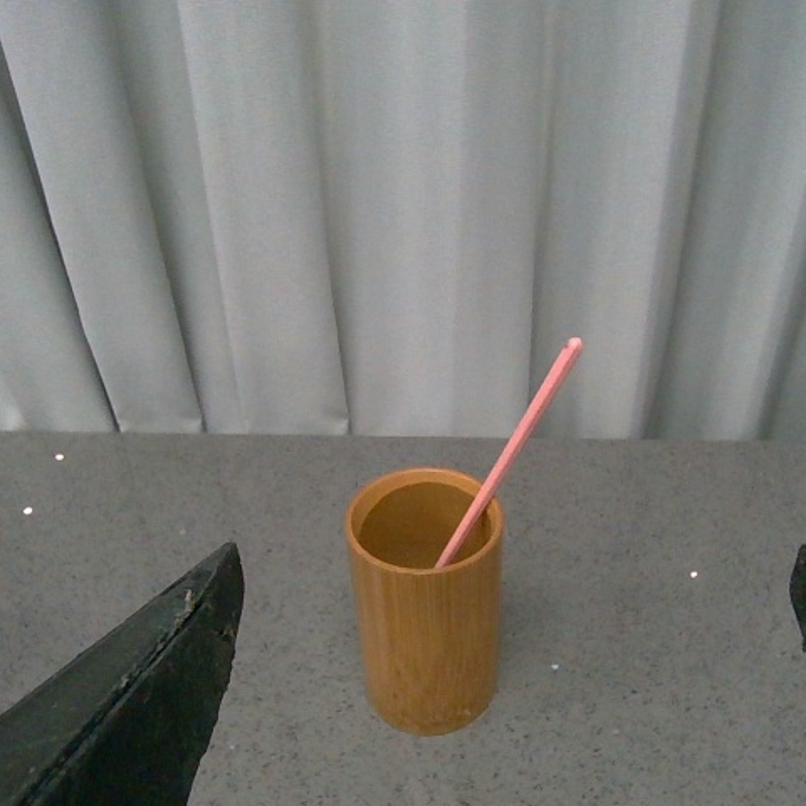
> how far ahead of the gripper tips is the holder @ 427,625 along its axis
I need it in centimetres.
15.8 cm
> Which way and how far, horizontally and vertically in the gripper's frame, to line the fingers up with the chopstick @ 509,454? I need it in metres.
0.022 m right, 0.121 m down
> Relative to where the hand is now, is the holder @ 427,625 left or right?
left
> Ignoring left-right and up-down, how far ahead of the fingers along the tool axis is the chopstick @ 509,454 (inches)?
8.3 in
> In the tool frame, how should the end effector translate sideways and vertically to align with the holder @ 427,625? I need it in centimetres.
1.9 cm left, 18.9 cm down
